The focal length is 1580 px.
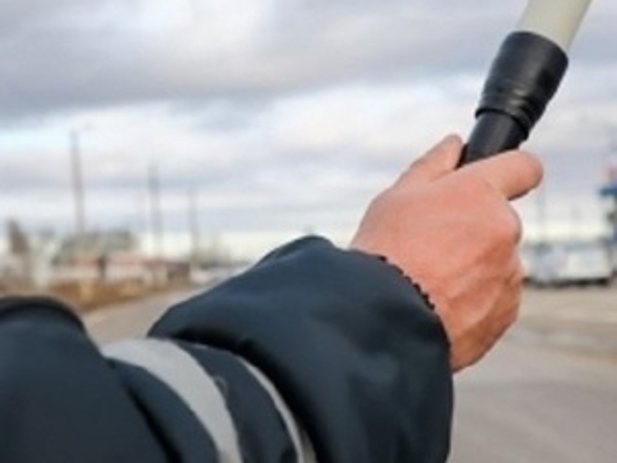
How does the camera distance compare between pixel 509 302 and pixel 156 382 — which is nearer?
pixel 156 382

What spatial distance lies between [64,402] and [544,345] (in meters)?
24.6

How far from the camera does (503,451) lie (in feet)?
39.3

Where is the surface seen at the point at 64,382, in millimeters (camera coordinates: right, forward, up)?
(-171, 1102, -106)

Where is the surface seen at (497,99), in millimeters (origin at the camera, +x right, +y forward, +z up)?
(199, 1684, 139)

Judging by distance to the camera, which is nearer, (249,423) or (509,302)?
(249,423)

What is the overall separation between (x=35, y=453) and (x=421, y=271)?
0.46 meters

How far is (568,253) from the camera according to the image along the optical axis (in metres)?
57.9

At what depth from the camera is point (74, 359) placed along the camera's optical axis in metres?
1.14

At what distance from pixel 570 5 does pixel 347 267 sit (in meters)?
0.51

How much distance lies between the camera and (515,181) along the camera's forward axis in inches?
61.0

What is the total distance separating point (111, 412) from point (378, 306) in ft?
0.95

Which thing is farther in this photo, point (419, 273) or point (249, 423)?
point (419, 273)

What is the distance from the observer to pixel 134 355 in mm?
1203

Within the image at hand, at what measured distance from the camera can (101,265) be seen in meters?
77.2

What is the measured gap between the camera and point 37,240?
66232mm

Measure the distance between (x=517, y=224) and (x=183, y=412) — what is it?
1.48 feet

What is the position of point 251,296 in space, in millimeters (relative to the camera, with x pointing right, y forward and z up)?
(-47, 1301, -53)

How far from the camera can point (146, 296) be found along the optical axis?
76.5 metres

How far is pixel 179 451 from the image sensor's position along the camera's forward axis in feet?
3.66

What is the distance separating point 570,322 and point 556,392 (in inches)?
612
